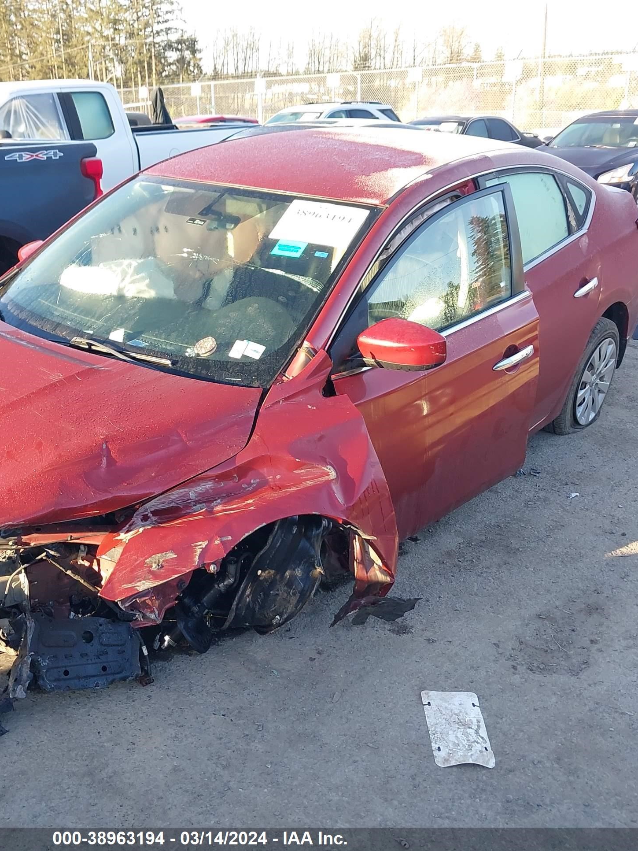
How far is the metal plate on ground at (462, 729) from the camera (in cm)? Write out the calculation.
Opposite edges: (422, 691), (493, 767)
True size: about 34.6 cm
Size in the image = sqrt((493 - 422)^2 + (767 - 691)^2) = 104 px
Focal length: about 870 px
Distance = focal length * true size / size in the image = 870 * 34.6 / 104 = 289.4 cm
